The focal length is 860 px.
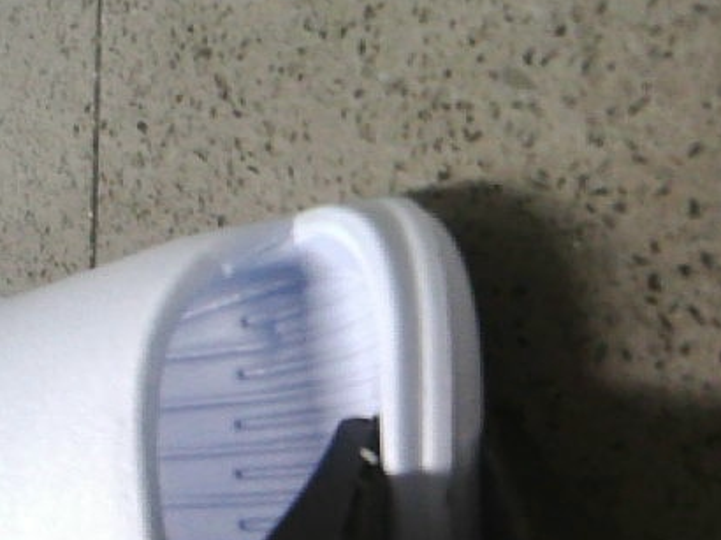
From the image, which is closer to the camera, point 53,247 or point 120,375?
point 120,375

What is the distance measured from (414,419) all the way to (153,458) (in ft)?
0.141

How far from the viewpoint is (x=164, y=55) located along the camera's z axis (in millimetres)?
206

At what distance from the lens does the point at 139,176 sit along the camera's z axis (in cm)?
20.6

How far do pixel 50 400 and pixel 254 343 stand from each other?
0.031 m

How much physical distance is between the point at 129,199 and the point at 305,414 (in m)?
0.091

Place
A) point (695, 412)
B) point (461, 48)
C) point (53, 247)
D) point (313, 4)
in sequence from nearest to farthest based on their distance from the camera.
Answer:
point (695, 412), point (461, 48), point (313, 4), point (53, 247)

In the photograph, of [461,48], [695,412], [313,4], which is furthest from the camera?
[313,4]

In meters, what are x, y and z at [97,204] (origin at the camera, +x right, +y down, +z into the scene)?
(-0.064, -0.016, 0.218)

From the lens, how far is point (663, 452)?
114 mm

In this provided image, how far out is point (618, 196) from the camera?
122mm

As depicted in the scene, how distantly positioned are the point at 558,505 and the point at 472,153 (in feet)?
0.226

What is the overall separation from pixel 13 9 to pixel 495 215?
189mm

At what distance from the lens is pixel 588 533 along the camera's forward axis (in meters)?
0.082

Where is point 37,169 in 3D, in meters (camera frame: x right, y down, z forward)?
(-0.087, -0.027, 0.240)

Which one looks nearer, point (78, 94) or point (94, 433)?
point (94, 433)

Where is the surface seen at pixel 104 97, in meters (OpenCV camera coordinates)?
(-0.064, -0.043, 0.221)

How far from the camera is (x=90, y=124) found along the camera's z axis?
0.736 feet

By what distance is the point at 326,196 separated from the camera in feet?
0.536

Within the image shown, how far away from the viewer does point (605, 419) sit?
12.0cm

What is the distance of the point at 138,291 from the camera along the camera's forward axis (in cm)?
13.4

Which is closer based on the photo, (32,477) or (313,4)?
(32,477)
